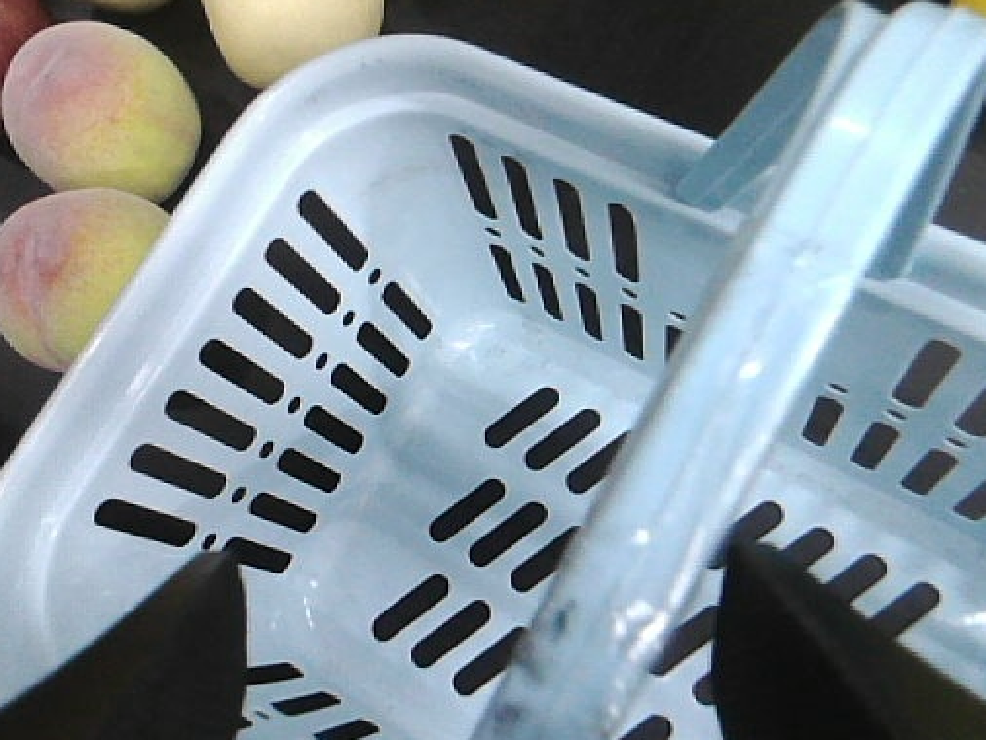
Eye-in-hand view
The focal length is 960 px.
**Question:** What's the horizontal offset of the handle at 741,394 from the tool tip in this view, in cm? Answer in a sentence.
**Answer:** The sideways correction needed to align the end effector with the handle at 741,394 is 2.8 cm to the right.

